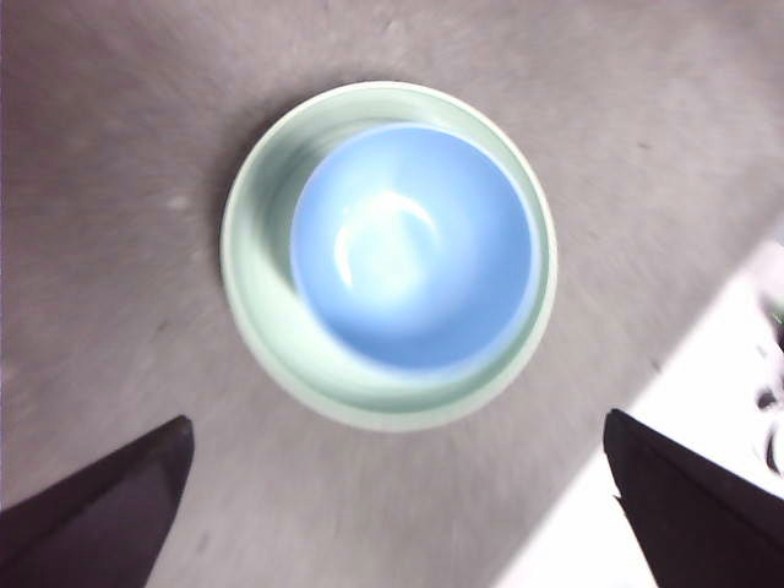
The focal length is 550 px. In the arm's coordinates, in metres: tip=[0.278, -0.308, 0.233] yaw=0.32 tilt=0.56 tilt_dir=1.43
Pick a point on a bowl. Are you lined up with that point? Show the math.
Bowl: pixel (363, 388)
Where the gripper would land: (308, 394)
Error right in the picture: about 0.033 m
Error up in the picture: about 0.003 m
Picture right, in the arm's axes = (cos(yaw), sin(yaw)) = (cos(0.32), sin(0.32)) = (0.949, 0.315)
Picture up, in the arm's axes = (-sin(yaw), cos(yaw)) = (-0.315, 0.949)
Move = error right * picture right + error up * picture up = 0.033 * (0.949, 0.315) + 0.003 * (-0.315, 0.949) = (0.030, 0.013) m
Goal = tip + move = (0.278, -0.308) + (0.030, 0.013) = (0.308, -0.295) m
Length of the move = sqrt(0.030^2 + 0.013^2) = 0.033 m
Lined up (within 0.02 m)? 0.033 >= 0.02, so no
